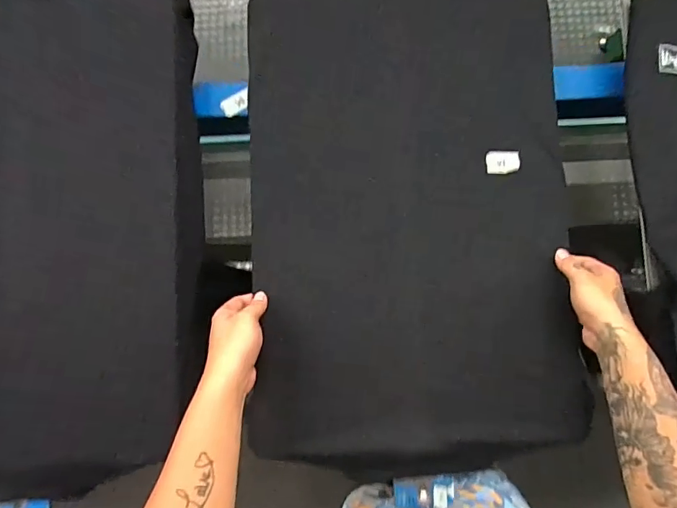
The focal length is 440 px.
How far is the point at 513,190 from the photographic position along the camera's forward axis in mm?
561

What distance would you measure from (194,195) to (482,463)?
51.6cm

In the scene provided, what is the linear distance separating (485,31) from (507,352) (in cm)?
45.0

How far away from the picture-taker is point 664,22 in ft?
1.818

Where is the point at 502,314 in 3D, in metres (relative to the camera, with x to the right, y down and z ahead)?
(0.207, 0.076, 0.532)

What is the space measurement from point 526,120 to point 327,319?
0.378 meters

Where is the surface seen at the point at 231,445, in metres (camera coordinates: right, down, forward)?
(-0.104, 0.192, 0.449)

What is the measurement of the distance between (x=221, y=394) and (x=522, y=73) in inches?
22.11

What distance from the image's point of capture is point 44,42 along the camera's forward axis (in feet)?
2.115

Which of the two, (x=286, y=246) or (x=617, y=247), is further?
(x=617, y=247)

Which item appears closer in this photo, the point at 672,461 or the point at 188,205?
the point at 672,461

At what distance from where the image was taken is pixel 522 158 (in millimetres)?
569

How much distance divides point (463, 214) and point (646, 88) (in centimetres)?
28.9

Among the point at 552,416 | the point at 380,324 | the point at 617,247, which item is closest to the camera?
the point at 552,416

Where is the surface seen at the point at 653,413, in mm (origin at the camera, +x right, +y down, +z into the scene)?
(300, 152, 383)

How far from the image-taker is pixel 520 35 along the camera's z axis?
614mm

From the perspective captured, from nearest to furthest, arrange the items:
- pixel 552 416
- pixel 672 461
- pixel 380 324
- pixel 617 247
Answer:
pixel 672 461, pixel 552 416, pixel 380 324, pixel 617 247

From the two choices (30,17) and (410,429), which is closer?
(410,429)

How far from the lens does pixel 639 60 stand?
1.831 feet

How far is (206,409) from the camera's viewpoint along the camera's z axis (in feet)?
1.474

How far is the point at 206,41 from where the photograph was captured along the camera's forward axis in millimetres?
1609

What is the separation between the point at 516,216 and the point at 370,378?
283 mm

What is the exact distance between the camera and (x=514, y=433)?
0.498 meters
